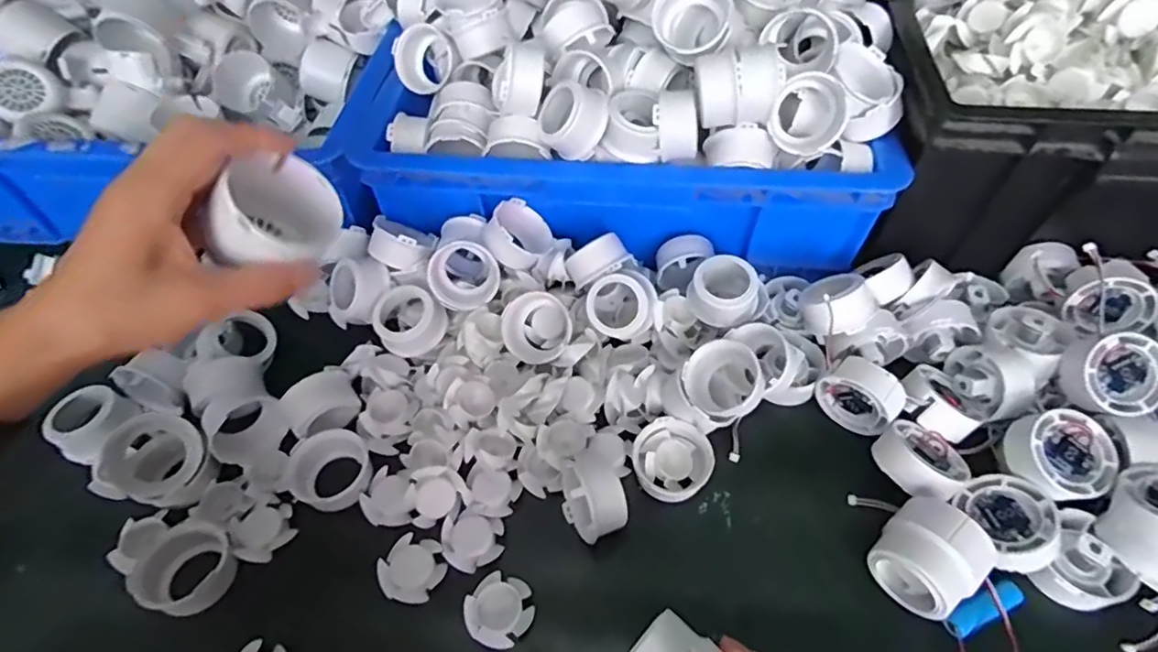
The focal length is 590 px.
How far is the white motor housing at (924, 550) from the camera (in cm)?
36.0
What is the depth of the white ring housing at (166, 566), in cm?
37.8
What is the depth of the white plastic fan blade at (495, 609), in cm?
36.8
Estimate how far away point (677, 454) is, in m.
0.403
